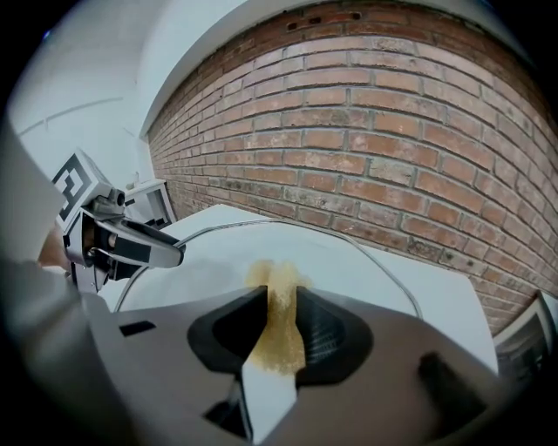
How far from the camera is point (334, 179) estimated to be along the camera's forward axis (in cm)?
34.6

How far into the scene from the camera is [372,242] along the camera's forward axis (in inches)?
13.97

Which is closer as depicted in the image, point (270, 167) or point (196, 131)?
point (270, 167)

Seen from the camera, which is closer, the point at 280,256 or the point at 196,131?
the point at 280,256

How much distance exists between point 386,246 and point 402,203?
5.51 inches

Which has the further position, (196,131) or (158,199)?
(158,199)

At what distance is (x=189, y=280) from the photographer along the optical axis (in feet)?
0.62

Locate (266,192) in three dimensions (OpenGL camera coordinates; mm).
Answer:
(-53, 115, -497)

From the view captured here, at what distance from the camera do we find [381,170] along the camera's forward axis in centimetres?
27.0

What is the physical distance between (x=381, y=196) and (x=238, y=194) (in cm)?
55.2

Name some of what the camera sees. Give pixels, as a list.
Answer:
- sponge [277,280]

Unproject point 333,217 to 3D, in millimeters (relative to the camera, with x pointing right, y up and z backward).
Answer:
(166, 17, -393)

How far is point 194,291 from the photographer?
0.17 metres

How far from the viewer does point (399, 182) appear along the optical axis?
0.26m

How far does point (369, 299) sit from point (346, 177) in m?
0.29

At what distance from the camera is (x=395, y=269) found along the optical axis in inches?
7.81

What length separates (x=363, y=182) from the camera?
0.31 m

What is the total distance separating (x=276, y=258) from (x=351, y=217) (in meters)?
0.26
